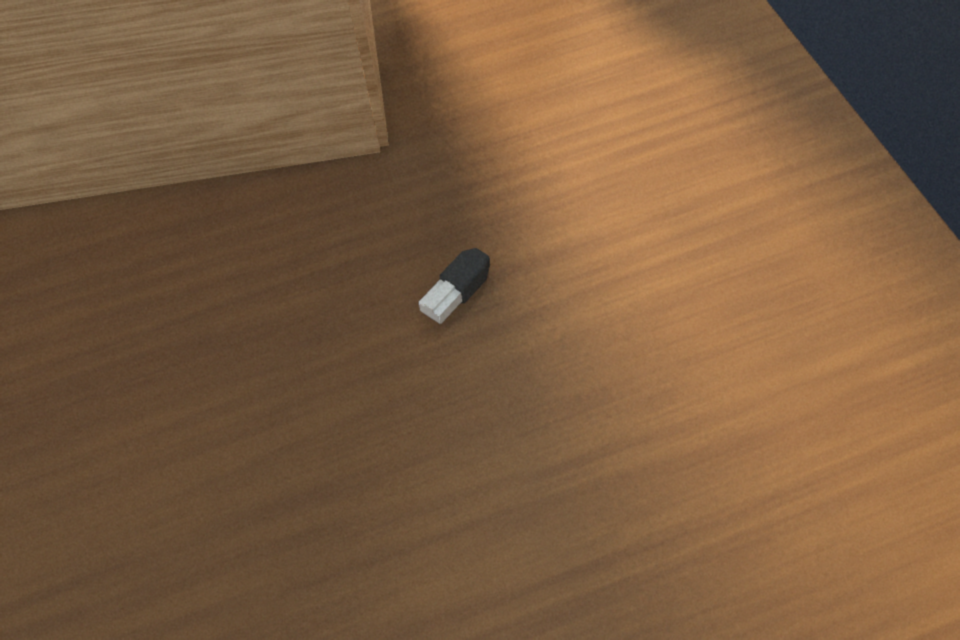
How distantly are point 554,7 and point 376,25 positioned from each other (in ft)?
0.315

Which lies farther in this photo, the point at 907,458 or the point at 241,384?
the point at 241,384

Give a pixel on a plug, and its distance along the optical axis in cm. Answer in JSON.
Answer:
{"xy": [456, 284], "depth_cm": 42.5}

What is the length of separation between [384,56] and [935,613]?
0.363 metres

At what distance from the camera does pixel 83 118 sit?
0.436 metres

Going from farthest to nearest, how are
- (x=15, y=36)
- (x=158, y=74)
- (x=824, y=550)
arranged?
(x=158, y=74), (x=15, y=36), (x=824, y=550)

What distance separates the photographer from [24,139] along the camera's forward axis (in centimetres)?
44.1

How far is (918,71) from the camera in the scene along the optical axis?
26.83 inches

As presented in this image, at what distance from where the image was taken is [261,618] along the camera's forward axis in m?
0.369

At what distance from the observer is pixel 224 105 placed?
442 mm

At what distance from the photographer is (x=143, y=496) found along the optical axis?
0.397m

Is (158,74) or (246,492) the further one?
(158,74)

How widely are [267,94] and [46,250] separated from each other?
0.429ft

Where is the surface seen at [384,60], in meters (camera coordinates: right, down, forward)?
(-0.050, -0.136, 0.518)

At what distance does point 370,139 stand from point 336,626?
227 millimetres

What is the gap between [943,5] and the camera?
63.6cm

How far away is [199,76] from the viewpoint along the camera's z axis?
0.425 m

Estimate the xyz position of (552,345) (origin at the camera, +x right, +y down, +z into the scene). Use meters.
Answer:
(0.031, 0.011, 0.423)
